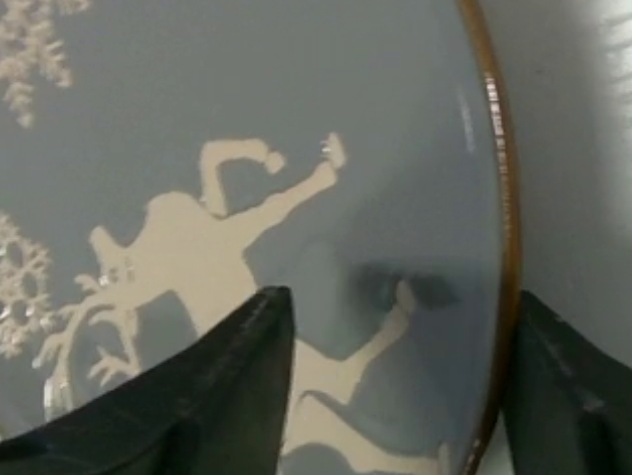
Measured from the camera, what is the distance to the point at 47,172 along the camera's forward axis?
22.1 centimetres

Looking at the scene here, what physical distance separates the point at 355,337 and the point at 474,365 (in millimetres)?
27

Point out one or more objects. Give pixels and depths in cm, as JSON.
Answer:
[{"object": "plate", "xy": [198, 19], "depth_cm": 16.9}]

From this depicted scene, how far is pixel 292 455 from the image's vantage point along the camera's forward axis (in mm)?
179

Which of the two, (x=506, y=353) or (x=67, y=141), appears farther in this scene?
(x=67, y=141)

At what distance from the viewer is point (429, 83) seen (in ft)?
0.442

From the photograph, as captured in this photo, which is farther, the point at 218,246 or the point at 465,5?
the point at 218,246

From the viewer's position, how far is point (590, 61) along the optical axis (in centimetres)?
12.7

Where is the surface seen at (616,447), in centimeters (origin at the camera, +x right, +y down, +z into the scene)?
(2.8, 2.0, 7.3)

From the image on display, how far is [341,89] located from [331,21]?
0.042 ft

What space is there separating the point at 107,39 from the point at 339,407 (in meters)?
0.102

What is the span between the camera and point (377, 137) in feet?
0.476

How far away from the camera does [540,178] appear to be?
0.454 ft

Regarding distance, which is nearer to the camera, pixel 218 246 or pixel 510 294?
pixel 510 294

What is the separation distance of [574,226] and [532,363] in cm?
3.5

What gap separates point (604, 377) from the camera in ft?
0.310

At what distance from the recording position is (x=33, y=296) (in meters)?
0.238

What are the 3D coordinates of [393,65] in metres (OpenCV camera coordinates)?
(0.014, -0.031, 0.139)
